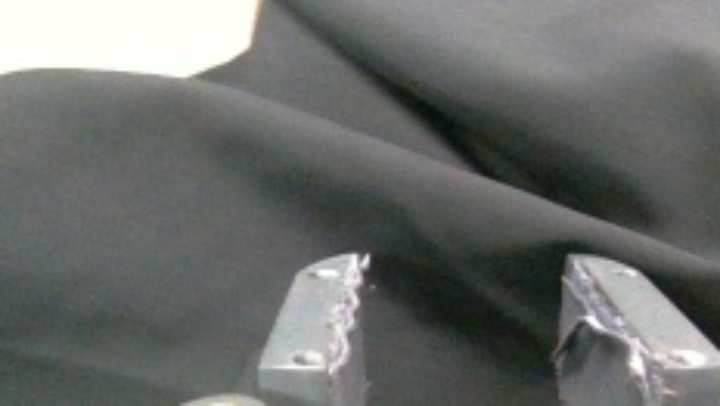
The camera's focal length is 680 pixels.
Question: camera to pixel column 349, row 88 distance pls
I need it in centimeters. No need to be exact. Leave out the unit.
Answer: 18

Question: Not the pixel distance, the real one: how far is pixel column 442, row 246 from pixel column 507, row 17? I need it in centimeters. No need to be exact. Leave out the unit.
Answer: 7

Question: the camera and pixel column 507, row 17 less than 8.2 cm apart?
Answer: nope

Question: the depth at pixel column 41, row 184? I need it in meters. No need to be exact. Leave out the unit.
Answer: 0.17

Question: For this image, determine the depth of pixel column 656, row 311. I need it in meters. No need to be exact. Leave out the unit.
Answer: 0.08

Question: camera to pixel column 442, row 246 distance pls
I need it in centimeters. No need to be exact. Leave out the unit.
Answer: 14

